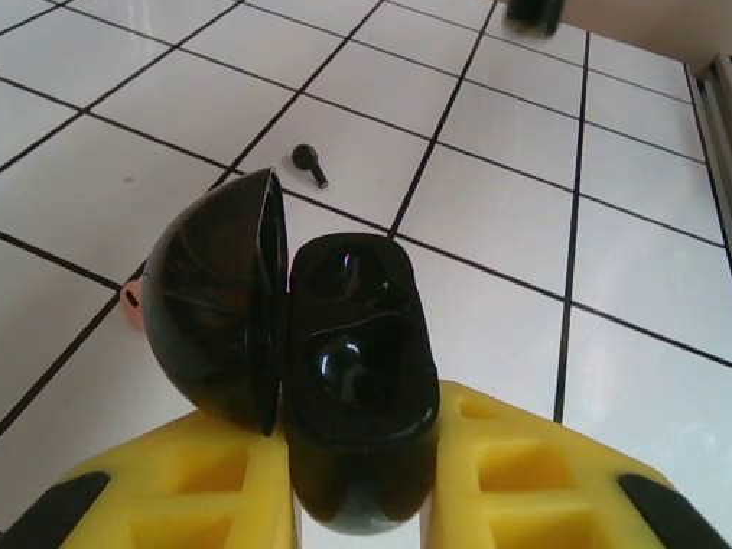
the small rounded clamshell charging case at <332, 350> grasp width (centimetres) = 4.5
